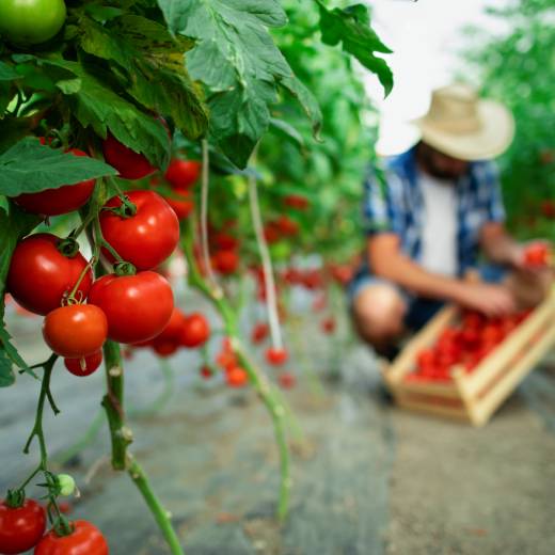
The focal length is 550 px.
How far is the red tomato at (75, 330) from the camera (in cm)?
45.9
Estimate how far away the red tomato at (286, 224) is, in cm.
193.0
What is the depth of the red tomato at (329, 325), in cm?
291.2
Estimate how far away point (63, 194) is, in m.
0.494
